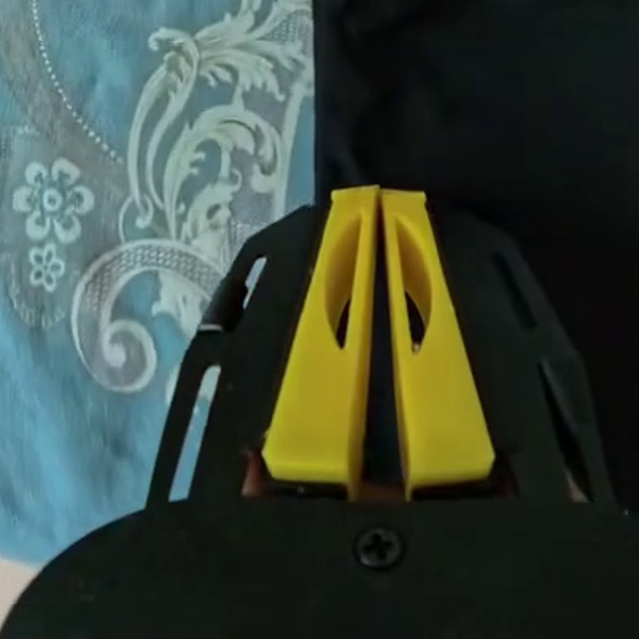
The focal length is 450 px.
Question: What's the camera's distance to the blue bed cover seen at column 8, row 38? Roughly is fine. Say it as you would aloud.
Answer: Twenty-two centimetres.

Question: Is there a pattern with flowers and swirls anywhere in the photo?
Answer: Yes, there is

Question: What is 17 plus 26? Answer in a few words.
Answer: 43

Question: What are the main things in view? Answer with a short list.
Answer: Gripper, blue patterned fabric, black cloth

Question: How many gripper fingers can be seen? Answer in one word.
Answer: Two

